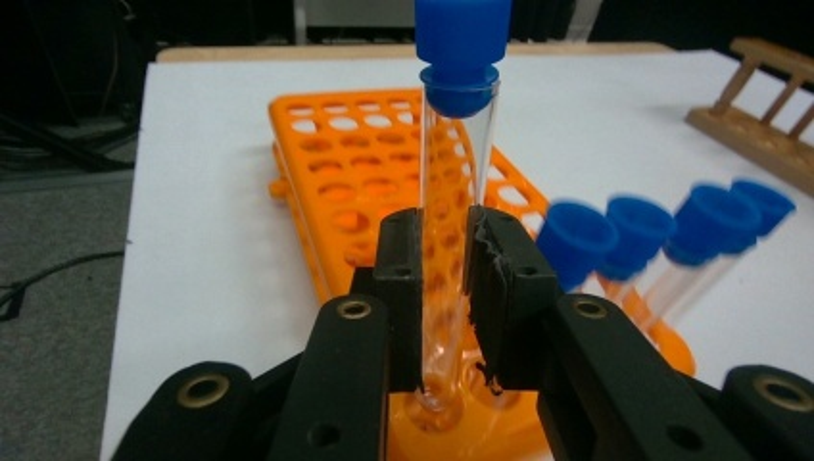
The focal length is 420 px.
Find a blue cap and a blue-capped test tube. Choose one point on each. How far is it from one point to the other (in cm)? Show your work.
Blue cap: pixel (578, 237), depth: about 8.6 cm
Blue-capped test tube: pixel (717, 216), depth: about 10.0 cm
Gap in the image plane: about 4.0 cm
Depth gap = 10.0 - 8.6 = 1.4 cm
Distance = sqrt(gap in the image plane^2 + depth gap^2) = sqrt(4.0^2 + 1.4^2) = 4.2 cm
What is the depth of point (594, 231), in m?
0.09
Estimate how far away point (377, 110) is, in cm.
27.7
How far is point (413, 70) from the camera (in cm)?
46.0
